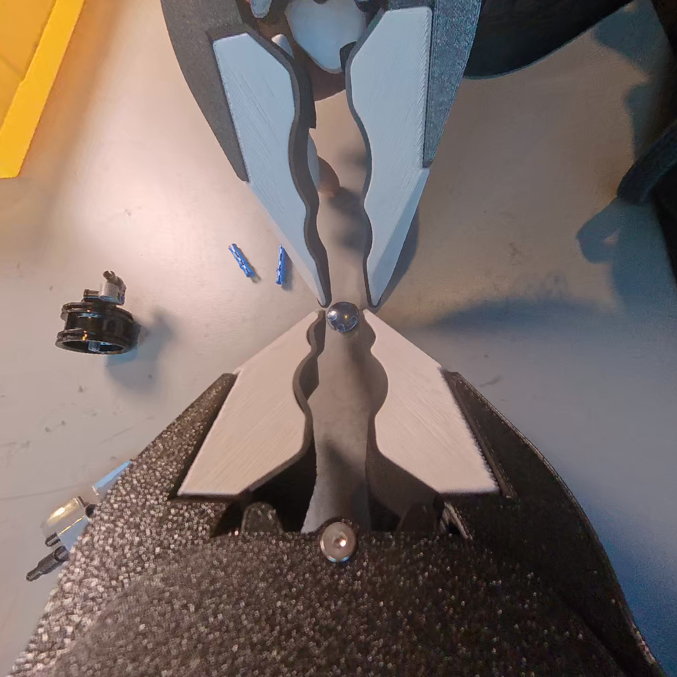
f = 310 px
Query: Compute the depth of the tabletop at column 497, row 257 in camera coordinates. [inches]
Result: Approx. 6.2in
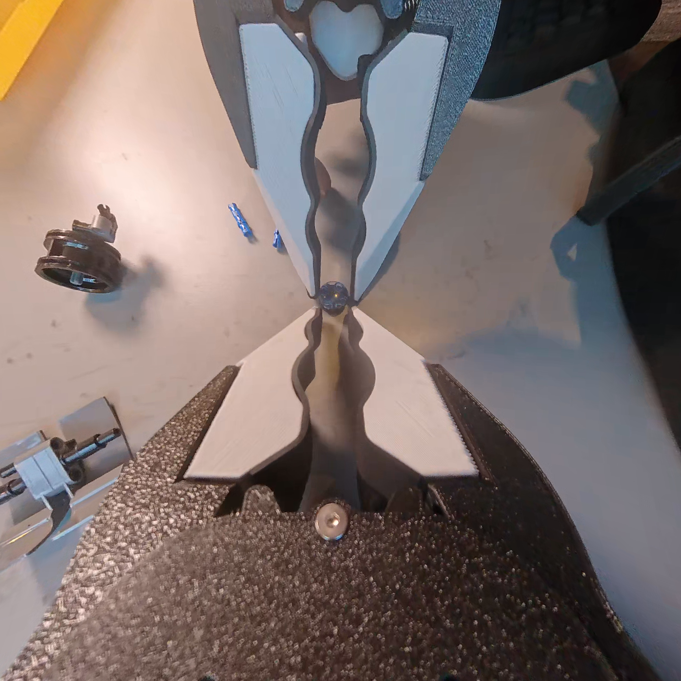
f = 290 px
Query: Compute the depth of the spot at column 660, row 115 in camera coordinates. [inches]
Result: Approx. 6.5in
